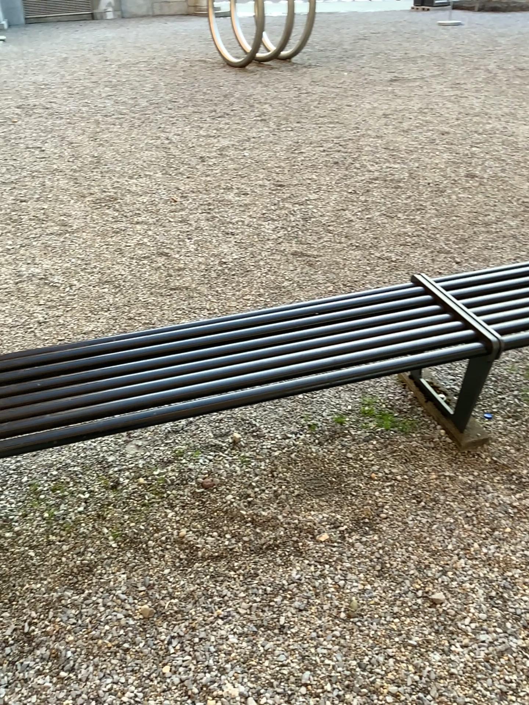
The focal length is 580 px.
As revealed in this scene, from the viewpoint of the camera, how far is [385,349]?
1911 mm

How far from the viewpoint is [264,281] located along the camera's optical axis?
341cm

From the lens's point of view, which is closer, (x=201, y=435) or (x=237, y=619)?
(x=237, y=619)

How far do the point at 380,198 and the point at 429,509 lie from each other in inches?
121

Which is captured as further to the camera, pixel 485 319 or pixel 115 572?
pixel 485 319

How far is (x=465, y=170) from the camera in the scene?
196 inches

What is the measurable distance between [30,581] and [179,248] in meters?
2.48

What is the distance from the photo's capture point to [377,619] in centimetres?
161

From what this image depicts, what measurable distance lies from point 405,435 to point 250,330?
755 mm

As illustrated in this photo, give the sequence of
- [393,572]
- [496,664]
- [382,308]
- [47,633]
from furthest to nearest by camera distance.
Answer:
[382,308]
[393,572]
[47,633]
[496,664]

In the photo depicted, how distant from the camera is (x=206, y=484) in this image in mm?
2064

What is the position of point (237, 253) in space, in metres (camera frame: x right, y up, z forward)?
(-0.17, 0.59, 3.73)

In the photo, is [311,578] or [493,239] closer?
[311,578]

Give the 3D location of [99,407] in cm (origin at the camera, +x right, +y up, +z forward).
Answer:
(-48, -18, 168)

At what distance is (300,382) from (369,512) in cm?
53

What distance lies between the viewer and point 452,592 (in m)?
1.68

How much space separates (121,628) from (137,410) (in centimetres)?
60

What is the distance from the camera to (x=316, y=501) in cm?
199

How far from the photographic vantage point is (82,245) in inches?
154

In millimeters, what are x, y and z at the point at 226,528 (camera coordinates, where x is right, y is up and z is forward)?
(-122, -599, 1894)

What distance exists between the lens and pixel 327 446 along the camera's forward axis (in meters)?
2.22

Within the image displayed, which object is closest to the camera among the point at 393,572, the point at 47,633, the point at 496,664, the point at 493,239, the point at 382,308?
the point at 496,664

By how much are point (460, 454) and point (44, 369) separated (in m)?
1.51
